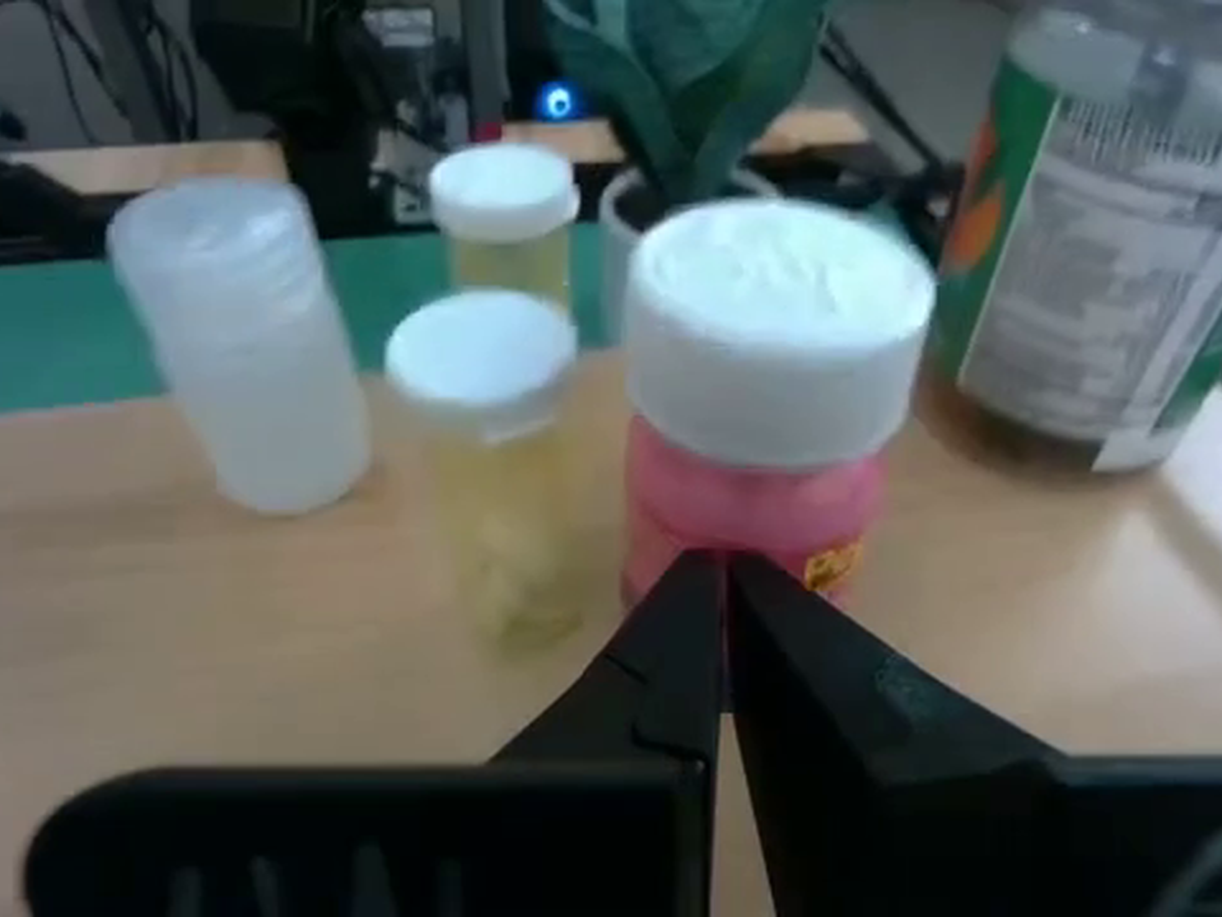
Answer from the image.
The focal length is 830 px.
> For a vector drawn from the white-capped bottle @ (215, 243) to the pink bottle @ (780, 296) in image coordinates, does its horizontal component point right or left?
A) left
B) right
B)
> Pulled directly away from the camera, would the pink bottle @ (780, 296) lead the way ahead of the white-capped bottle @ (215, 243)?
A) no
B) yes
A)
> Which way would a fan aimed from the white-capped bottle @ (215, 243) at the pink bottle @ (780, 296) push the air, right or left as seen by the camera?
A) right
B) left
A)
